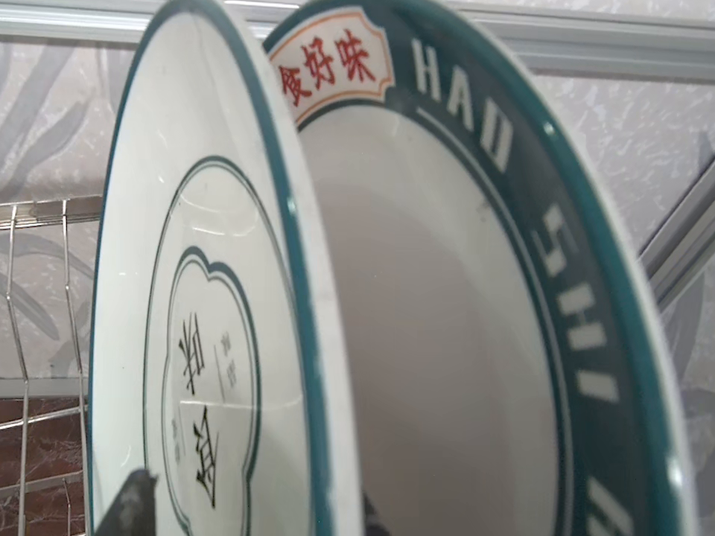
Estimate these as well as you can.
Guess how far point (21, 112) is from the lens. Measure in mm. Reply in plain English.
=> In this image, the depth of point (21, 112) is roughly 319 millimeters.
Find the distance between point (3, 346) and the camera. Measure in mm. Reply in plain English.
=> The estimated depth of point (3, 346) from the camera is 465 millimeters.
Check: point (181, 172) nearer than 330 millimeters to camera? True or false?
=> true
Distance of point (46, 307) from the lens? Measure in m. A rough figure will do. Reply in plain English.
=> The range from the camera to point (46, 307) is 0.45 meters.
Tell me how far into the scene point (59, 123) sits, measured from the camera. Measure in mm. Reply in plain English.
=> From the viewpoint of this photo, point (59, 123) is 334 millimeters away.
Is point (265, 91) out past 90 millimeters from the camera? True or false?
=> false
